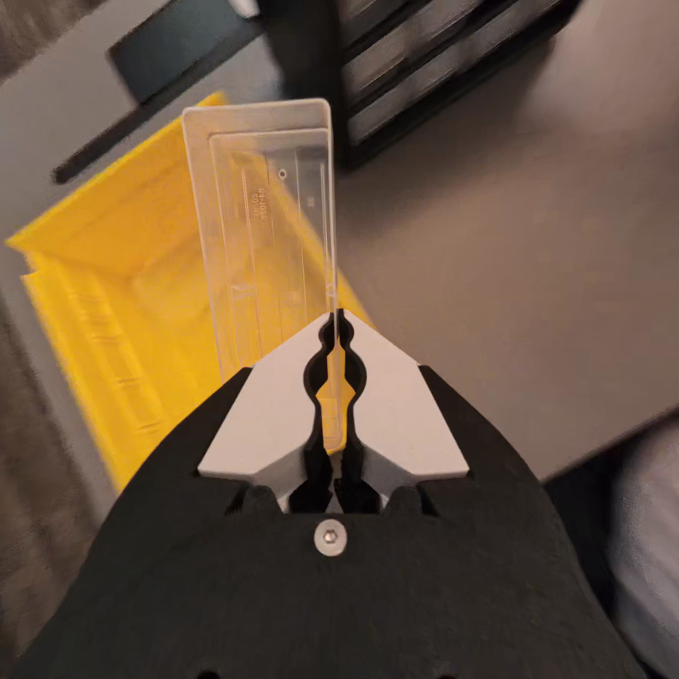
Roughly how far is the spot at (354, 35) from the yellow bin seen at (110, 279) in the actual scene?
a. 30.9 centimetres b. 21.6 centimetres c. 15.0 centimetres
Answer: a
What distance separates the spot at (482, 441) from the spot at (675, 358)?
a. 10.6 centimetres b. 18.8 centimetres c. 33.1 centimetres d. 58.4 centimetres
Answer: c
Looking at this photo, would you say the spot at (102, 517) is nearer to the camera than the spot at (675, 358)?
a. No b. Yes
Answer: a
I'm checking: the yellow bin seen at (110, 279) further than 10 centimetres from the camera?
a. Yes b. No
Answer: a
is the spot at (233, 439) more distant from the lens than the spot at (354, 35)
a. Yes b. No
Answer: b
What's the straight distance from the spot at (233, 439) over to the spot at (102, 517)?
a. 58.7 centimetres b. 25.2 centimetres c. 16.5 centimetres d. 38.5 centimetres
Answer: d
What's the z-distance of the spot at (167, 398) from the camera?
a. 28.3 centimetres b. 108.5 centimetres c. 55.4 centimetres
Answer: a
